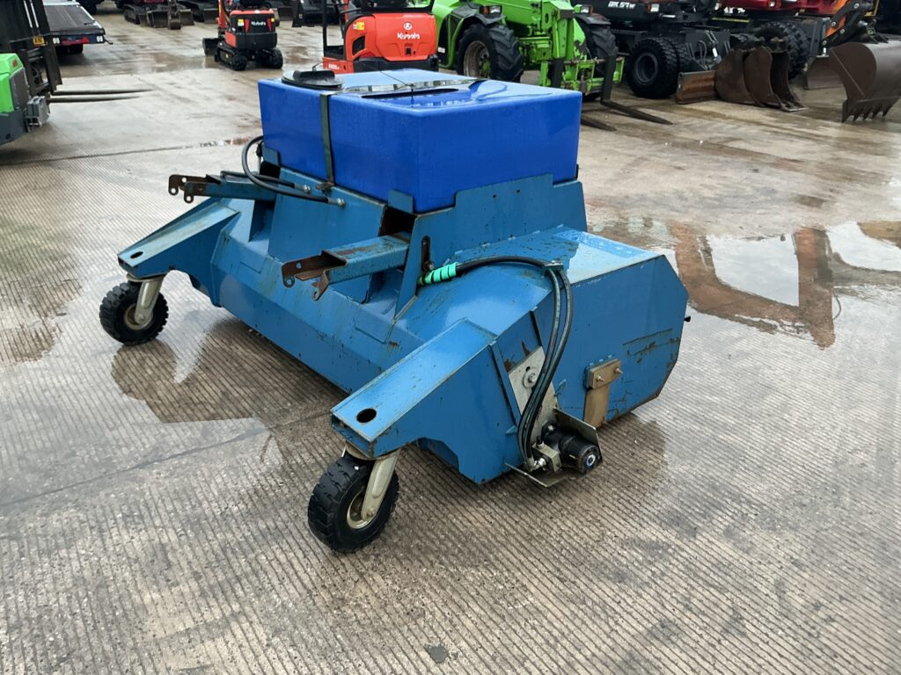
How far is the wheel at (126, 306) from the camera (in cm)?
345.7
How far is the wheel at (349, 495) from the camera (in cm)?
220.0
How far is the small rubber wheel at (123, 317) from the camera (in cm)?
345.7
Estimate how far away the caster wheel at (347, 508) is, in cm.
220.0
